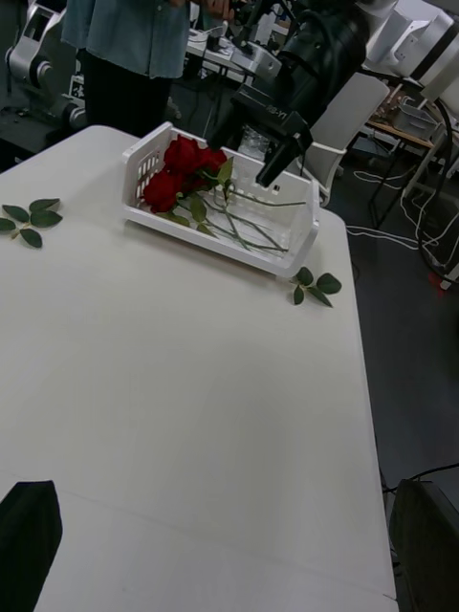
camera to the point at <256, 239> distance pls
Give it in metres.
0.785 m
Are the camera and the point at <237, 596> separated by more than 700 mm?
No
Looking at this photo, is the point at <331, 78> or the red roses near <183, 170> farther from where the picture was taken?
The red roses near <183, 170>
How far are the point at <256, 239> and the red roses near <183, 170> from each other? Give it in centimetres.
20.2 cm
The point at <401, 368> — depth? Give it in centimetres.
178.3 cm
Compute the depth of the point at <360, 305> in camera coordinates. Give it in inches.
81.7 in
